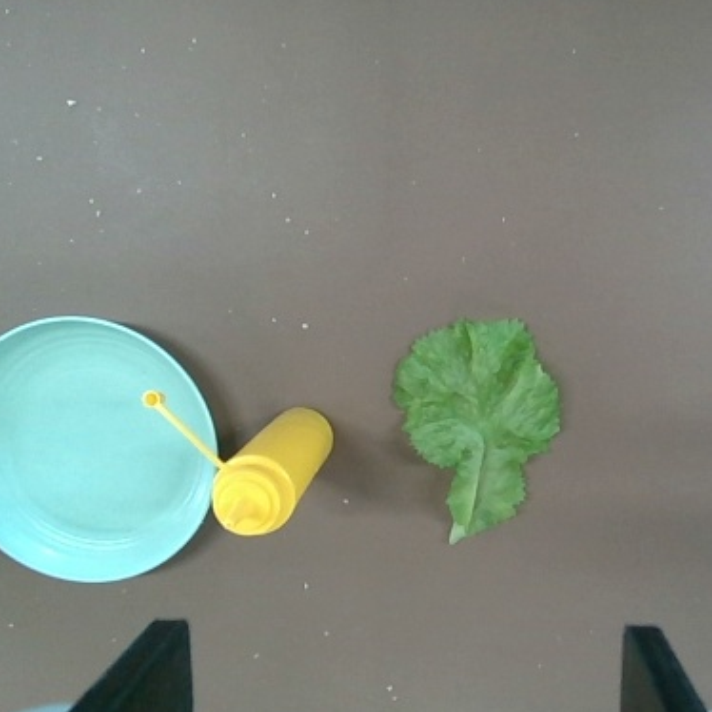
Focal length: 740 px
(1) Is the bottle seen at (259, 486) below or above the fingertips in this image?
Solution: above
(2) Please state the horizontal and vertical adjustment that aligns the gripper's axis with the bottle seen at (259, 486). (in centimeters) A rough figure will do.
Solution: 10 left, 3 down
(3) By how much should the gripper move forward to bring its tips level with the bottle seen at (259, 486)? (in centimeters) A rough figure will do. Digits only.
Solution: 24
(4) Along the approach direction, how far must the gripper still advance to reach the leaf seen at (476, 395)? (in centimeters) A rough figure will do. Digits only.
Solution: 38
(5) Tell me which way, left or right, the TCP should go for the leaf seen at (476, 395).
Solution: right
